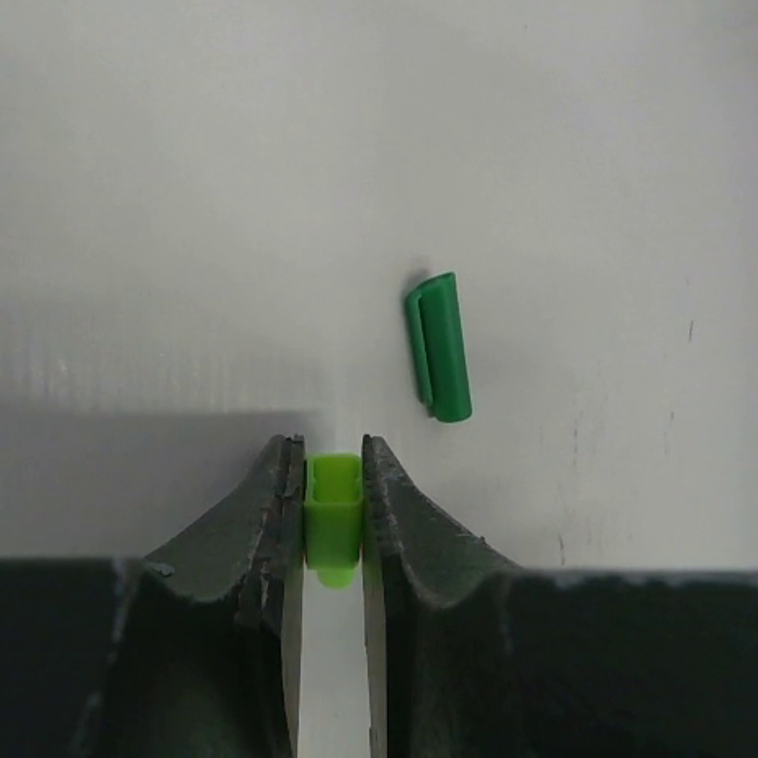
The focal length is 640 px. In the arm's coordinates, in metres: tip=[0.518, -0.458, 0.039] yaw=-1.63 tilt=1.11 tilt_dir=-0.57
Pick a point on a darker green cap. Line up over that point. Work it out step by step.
Darker green cap: pixel (436, 347)
Where the gripper would land: (306, 446)
Error right in the picture ≈ 0.039 m
Error up in the picture ≈ 0.025 m
Picture right, in the arm's axes = (cos(yaw), sin(yaw)) = (cos(-1.63), sin(-1.63)) = (-0.059, -0.998)
Picture up, in the arm's axes = (-sin(yaw), cos(yaw)) = (0.998, -0.059)
Move = error right * picture right + error up * picture up = 0.039 * (-0.059, -0.998) + 0.025 * (0.998, -0.059) = (0.023, -0.040) m
New position = tip + move = (0.518, -0.458) + (0.023, -0.040) = (0.541, -0.498) m
Length of the move = sqrt(0.023^2 + (-0.040)^2) = 0.046 m
Lined up to begin with (within 0.02 m)? 0.046 >= 0.02, so no
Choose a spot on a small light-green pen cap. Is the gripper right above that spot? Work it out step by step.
Small light-green pen cap: pixel (334, 521)
Where the gripper would land: (306, 446)
Error right in the picture ≈ -0.021 m (as if seen from straight overhead; perspective puts the point's pixel right of the landing spot)
Error up in the picture ≈ -0.010 m
Picture right, in the arm's axes = (cos(yaw), sin(yaw)) = (cos(-1.63), sin(-1.63)) = (-0.059, -0.998)
Picture up, in the arm's axes = (-sin(yaw), cos(yaw)) = (0.998, -0.059)
Move = error right * picture right + error up * picture up = -0.021 * (-0.059, -0.998) + (-0.010) * (0.998, -0.059) = (-0.009, 0.022) m
New position = tip + move = (0.518, -0.458) + (-0.009, 0.022) = (0.509, -0.436) m
Length of the move = sqrt((-0.009)^2 + 0.022^2) = 0.024 m
Lined up (within 0.02 m)? 0.024 >= 0.02, so no
